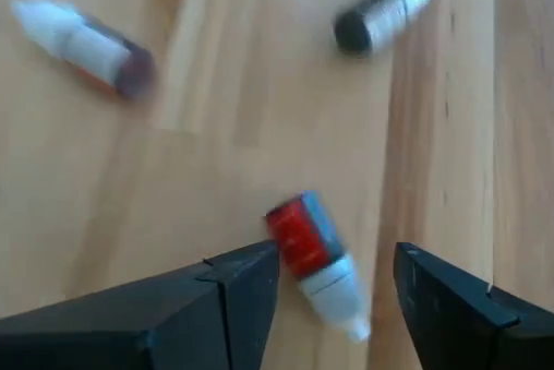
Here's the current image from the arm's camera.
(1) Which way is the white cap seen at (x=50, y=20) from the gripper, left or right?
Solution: left
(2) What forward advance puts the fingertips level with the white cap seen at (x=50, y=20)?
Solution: 3.3 centimeters
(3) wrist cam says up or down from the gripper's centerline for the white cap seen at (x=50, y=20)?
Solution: up
